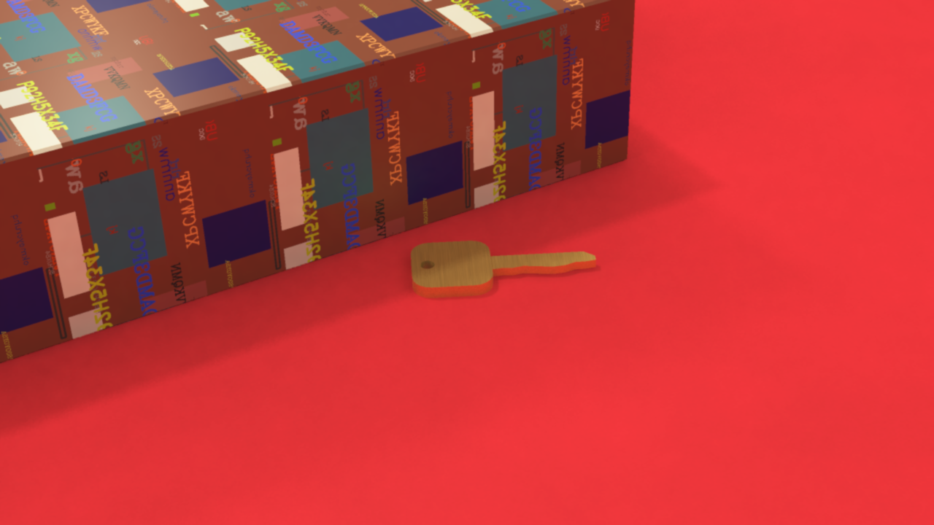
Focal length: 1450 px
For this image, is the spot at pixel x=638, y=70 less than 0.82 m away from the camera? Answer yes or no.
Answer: Yes.
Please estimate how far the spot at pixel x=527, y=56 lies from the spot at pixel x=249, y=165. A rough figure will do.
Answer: 0.09 m.
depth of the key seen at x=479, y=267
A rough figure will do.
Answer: 0.40 m.
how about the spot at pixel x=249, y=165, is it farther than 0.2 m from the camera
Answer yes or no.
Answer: Yes.
